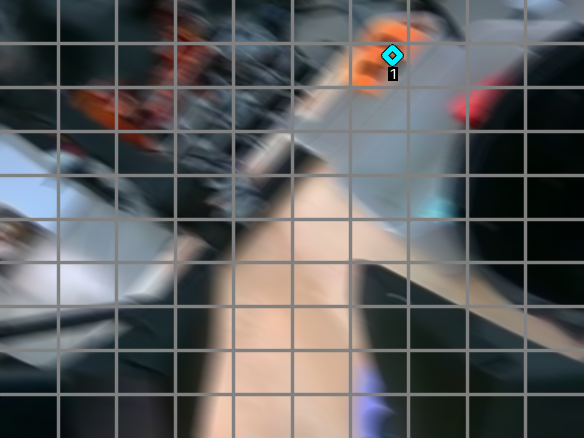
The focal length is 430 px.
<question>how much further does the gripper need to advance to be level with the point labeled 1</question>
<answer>Measured along the approach axis, the fingertips are short of the point labeled 1 by 40.0 cm.</answer>
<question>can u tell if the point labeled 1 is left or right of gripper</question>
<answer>From the hand's current position, the point labeled 1 is to the right.</answer>
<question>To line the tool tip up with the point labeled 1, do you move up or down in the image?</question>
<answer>Judging by the wrist camera, the tool tip reaches alignment with the point labeled 1 by moving up.</answer>
